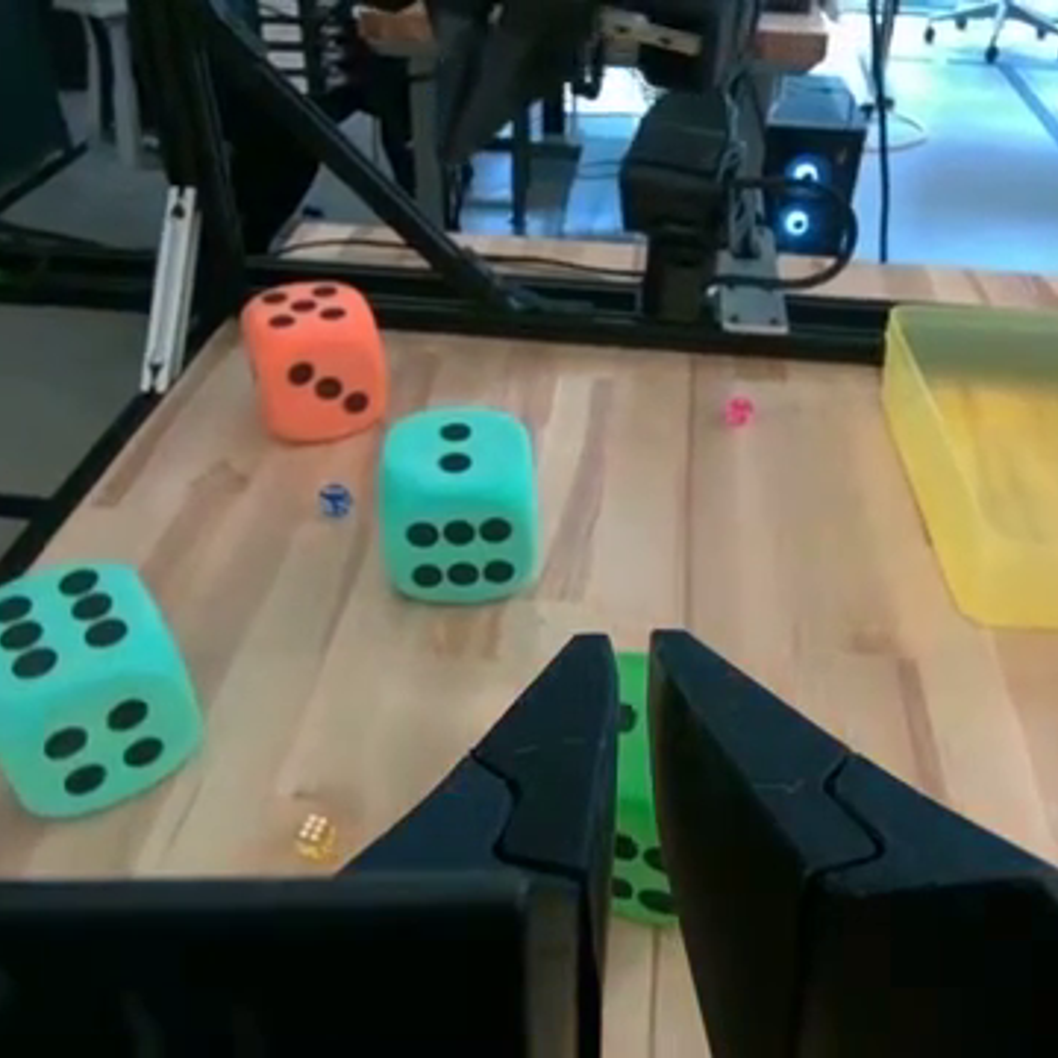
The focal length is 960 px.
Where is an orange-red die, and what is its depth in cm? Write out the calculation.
Location: (310, 327)
Endpoints: (298, 282), (336, 436)
Size in pixels = sqrt((336 - 298)**2 + (436 - 282)**2) = 159 px
True size ~ 10.4 cm
Distance = focal length * true size / size in pixels = 960 * 10.4 / 159 = 62.8 cm
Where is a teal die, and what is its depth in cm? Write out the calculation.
Location: (69, 659)
Endpoints: (29, 573), (125, 797)
Size in pixels = sqrt((125 - 29)**2 + (797 - 573)**2) = 244 px
True size ~ 10.7 cm
Distance = focal length * true size / size in pixels = 960 * 10.7 / 244 = 42.1 cm
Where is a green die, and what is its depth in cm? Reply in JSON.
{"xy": [642, 894], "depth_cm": 37.2}
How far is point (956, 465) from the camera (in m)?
0.523
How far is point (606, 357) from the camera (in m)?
0.732
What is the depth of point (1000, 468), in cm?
62.8
